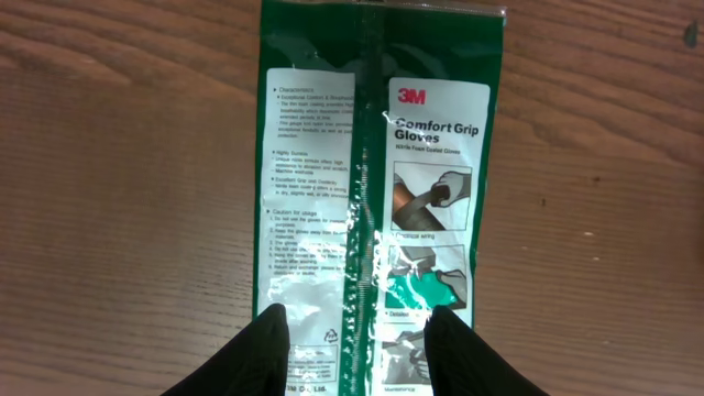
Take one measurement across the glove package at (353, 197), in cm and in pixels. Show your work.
True size ≈ 13.4 cm
Edge pixels: (256, 194), (482, 203)
Size in the image = √((482 − 256)² + (203 − 194)²) = 226 px
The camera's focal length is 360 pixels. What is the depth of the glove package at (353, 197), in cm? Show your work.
Distance = focal length × true size / size in the image = 360 × 13.4 / 226 = 21.3 cm
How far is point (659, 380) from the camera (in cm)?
24.3
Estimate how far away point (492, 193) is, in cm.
22.2
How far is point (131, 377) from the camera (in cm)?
21.5
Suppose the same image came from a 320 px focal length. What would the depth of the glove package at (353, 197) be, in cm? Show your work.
Distance = focal length × true size / size in the image = 320 × 13.4 / 226 = 19.0 cm
